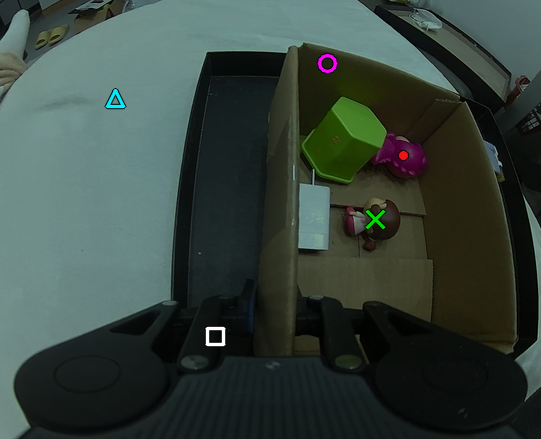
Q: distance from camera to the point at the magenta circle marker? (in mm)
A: 160 millimeters.
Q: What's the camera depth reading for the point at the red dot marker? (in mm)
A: 213 millimeters.
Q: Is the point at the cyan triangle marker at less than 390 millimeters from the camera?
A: Yes.
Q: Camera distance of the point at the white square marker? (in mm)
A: 72 millimeters.
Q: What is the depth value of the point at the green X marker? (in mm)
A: 197 millimeters.
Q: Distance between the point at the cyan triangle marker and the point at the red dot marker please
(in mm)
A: 325 millimeters.
